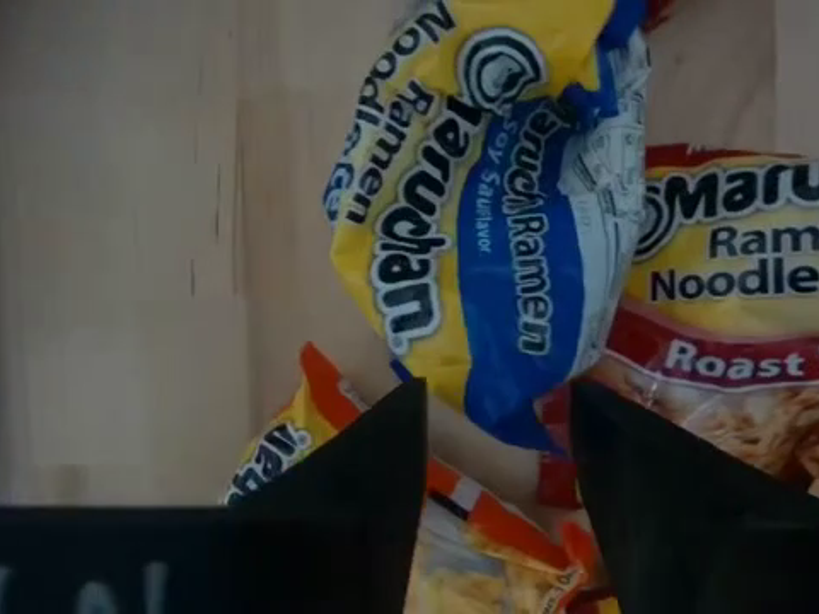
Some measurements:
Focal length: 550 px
In a top-to-bottom list of what's in the photo, would the red-yellow packet at pixel 490,563 be placed ahead of the blue-and-yellow Maruchan packet at pixel 485,188?
Answer:
no
If the robot must leave behind whichever item appears nearer the top of the photo, which of the red-yellow packet at pixel 490,563 or the blue-and-yellow Maruchan packet at pixel 485,188 does it take?
Answer:
the red-yellow packet
